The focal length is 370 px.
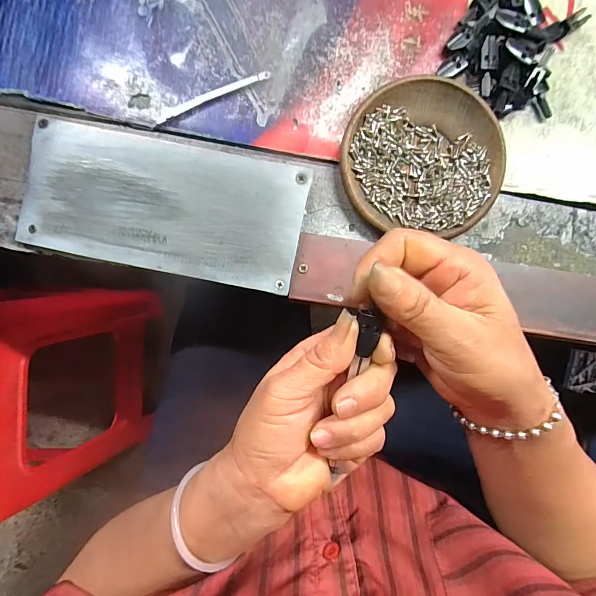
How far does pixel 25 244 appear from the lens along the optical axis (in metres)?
0.263

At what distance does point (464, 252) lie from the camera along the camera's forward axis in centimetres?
18.9

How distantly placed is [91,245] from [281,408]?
18.3 centimetres

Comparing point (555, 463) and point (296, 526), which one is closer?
point (555, 463)

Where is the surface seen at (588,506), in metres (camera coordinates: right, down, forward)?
(0.187, 0.134, 0.238)

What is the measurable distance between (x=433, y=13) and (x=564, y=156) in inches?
5.85

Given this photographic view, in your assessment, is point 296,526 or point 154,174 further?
point 296,526

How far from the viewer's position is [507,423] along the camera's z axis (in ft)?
0.699

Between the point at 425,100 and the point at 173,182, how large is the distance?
0.630ft

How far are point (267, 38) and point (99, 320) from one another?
1.798ft

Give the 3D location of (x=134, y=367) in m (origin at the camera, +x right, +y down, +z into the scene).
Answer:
(-0.336, 0.143, 0.758)

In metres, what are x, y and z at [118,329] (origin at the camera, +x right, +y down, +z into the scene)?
(-0.339, 0.059, 0.696)

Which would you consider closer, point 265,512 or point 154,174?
point 265,512

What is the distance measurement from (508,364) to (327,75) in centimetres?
23.8

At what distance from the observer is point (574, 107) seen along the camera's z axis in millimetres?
283

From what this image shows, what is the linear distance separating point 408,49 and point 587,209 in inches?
7.20

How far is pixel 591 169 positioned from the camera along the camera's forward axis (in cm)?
28.1

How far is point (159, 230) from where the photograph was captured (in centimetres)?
26.6

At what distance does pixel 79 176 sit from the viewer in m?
0.268

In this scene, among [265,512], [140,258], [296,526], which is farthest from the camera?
[296,526]

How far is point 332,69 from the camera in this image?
0.280 meters

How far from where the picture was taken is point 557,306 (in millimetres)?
280

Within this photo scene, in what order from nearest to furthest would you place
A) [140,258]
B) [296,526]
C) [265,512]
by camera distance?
1. [265,512]
2. [140,258]
3. [296,526]
